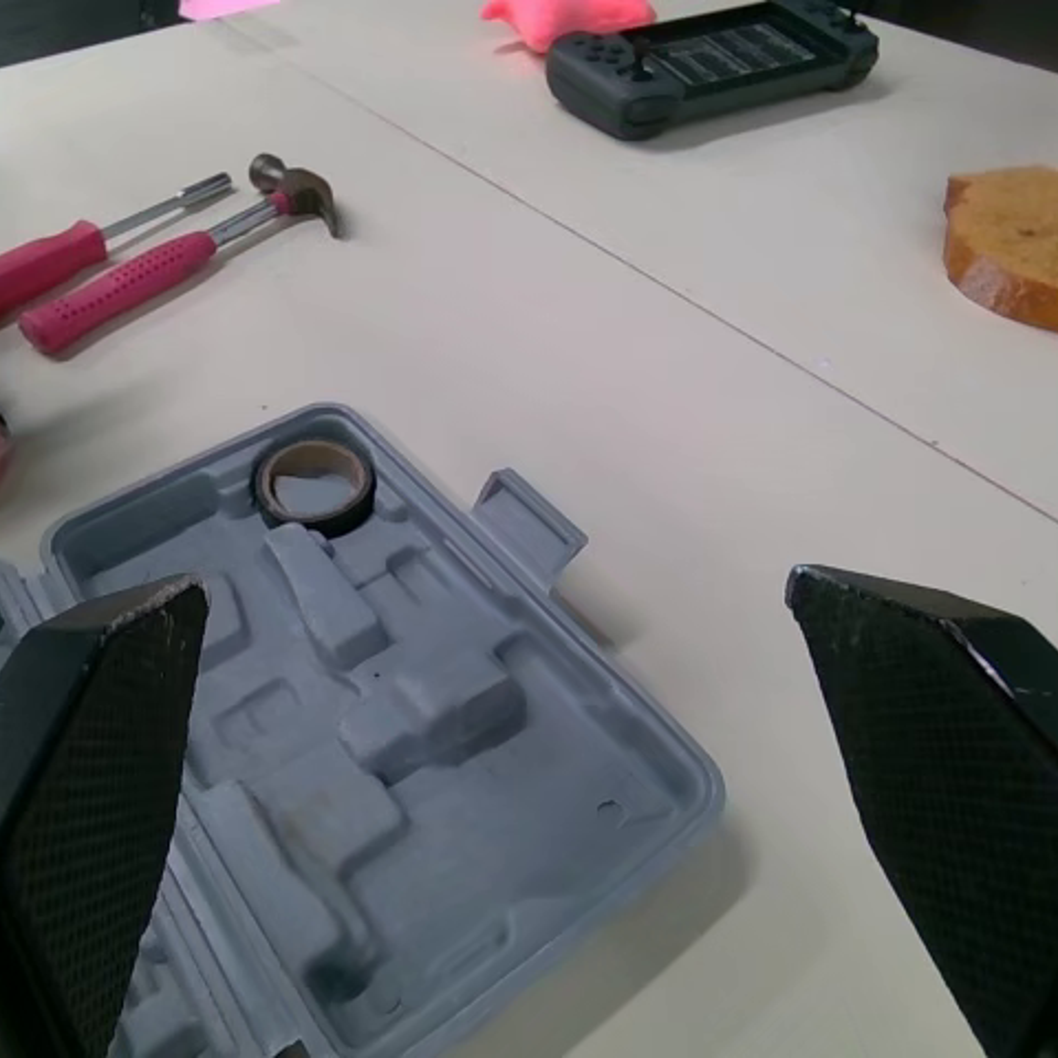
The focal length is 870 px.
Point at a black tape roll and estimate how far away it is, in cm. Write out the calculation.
Location: (311, 457)
Endpoints: (254, 488), (373, 488)
Apparent span = 373 - 254 = 119 px
Physical span: about 4.1 cm
Distance from the camera = focal length * physical span / apparent span = 870 * 4.1 / 119 = 30.0 cm
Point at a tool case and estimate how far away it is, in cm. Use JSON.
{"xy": [433, 787], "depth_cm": 22.9}
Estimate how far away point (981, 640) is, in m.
0.069
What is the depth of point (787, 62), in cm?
52.3
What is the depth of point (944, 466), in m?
0.320
